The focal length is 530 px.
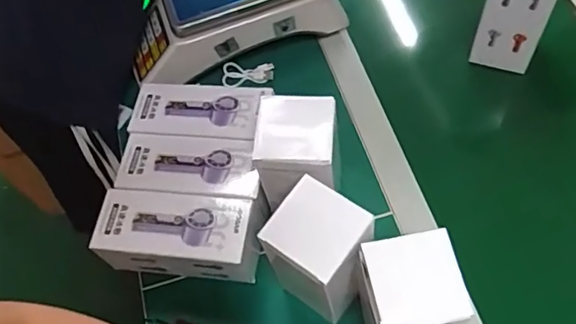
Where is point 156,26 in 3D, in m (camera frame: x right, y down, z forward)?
(-0.171, -0.177, 0.697)

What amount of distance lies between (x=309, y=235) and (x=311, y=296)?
15.8 cm

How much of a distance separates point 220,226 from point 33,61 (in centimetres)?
40.9

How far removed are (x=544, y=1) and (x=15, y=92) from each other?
70.8 cm

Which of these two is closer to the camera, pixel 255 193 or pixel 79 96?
pixel 255 193

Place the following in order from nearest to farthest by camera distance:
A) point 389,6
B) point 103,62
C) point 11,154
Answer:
point 103,62
point 11,154
point 389,6

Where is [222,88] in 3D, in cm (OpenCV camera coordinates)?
(-7.8, -8.7, 63.6)

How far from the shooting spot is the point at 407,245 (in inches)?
16.88

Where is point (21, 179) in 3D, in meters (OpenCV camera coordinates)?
(-0.640, 0.042, 1.283)

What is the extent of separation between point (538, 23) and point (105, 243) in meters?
0.54

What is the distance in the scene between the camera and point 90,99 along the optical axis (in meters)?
0.81

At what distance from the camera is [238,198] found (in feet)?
1.86

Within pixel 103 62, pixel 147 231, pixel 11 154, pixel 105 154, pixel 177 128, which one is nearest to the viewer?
pixel 147 231

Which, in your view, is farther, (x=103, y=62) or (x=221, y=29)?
(x=103, y=62)

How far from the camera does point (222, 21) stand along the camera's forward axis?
0.65 metres

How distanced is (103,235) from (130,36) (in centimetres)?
32.0

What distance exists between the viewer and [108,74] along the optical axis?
2.589 feet

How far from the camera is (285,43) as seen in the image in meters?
0.73

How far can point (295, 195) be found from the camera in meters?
0.45

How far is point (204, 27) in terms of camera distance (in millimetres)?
643

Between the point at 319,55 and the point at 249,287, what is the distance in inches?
13.57

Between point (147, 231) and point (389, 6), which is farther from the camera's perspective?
point (389, 6)

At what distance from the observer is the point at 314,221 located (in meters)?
0.43
